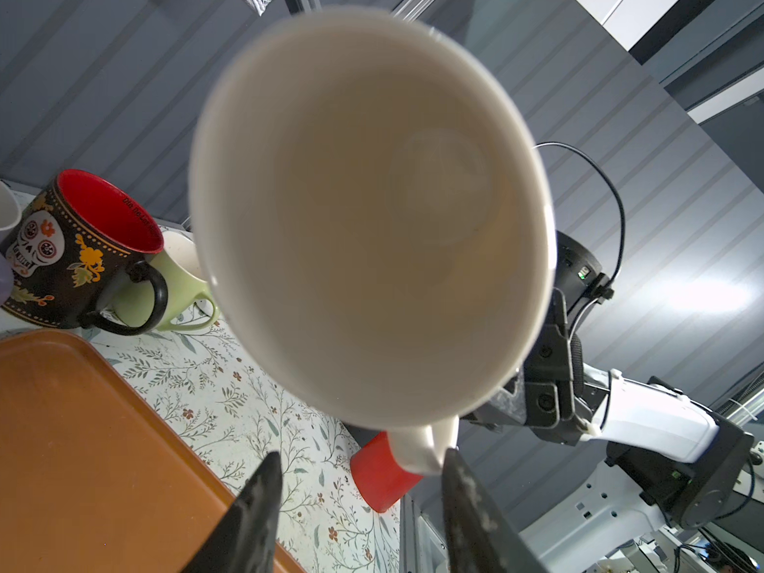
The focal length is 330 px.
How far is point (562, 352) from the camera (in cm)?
17.1
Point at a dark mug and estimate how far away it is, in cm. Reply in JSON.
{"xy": [79, 248], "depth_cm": 29.1}
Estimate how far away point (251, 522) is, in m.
0.068
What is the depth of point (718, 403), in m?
0.659
